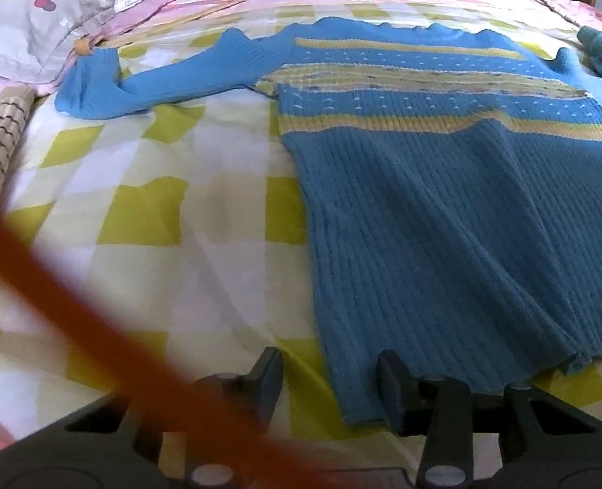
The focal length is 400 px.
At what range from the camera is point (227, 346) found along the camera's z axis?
0.556ft

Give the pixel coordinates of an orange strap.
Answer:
[32, 279]

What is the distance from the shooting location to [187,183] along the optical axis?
0.807ft

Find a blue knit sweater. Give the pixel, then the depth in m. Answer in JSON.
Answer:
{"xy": [473, 226], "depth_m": 0.208}

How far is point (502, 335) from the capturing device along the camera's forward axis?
162 millimetres

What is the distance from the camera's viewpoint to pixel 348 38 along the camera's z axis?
1.294ft

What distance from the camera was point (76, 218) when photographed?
0.23 metres

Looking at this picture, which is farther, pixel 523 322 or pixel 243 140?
pixel 243 140

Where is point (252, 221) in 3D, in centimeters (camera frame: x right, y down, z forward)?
(-2.7, -1.3, 22.1)

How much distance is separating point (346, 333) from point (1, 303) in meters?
0.20

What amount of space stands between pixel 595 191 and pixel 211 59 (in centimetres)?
35.7

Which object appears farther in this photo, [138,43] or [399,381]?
[138,43]

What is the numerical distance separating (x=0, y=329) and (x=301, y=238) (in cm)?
18.3

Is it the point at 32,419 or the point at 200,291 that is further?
the point at 200,291

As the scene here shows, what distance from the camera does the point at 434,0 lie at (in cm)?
66.7

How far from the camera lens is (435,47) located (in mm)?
392

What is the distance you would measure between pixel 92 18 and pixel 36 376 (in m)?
0.61

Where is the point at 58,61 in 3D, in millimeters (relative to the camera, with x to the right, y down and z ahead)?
(-314, -238, 402)

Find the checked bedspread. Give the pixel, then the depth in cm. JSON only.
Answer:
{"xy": [154, 226], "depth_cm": 22.1}

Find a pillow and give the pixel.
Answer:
(21,30)

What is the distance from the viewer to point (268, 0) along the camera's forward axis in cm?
68.1
